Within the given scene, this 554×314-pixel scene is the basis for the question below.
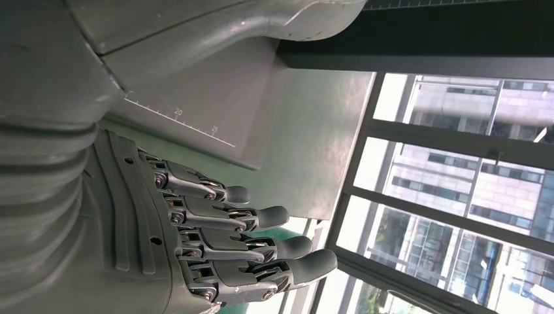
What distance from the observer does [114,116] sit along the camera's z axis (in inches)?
8.75

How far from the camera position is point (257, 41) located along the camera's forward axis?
1.077 feet
